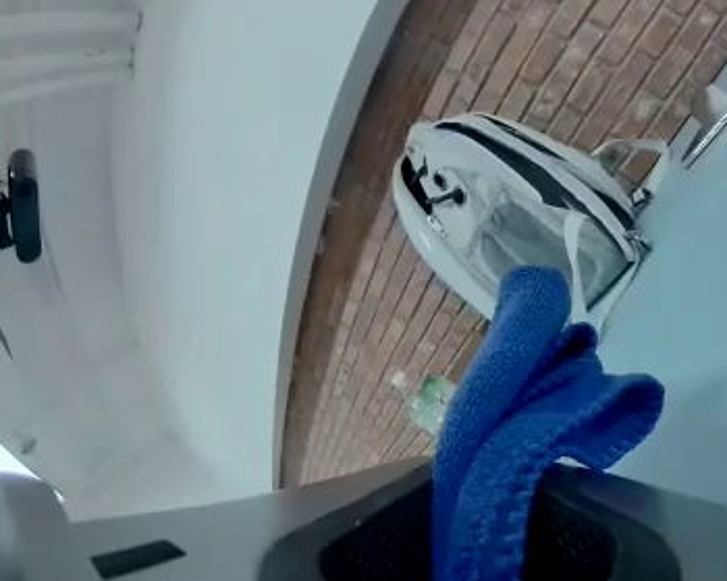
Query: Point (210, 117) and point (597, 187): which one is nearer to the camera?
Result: Point (597, 187).
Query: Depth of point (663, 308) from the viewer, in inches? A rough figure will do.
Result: ~7in.
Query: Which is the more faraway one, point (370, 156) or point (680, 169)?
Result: Point (370, 156).
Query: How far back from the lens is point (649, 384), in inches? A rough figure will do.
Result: ~3in.
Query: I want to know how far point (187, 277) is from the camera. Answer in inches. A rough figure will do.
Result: ~59in.
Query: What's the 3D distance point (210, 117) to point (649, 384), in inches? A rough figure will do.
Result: ~50in.
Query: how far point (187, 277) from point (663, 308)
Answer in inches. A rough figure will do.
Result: ~67in.
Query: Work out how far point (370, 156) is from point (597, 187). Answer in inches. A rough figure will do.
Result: ~24in.
